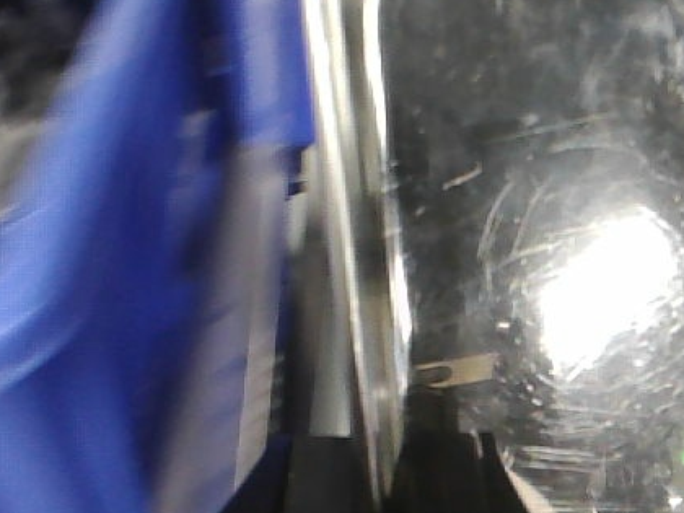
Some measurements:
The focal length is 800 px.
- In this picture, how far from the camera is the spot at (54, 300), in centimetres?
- It's 21.5 centimetres away.
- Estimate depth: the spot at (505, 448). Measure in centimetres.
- Roughly 15.3 centimetres from the viewpoint.
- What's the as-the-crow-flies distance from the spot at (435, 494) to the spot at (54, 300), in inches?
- Best guess: 5.8 inches.
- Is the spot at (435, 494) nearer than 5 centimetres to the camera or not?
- no
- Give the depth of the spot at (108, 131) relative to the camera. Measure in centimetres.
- About 28.3 centimetres from the camera.
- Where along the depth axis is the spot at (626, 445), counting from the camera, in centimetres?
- Estimated at 15.9 centimetres.
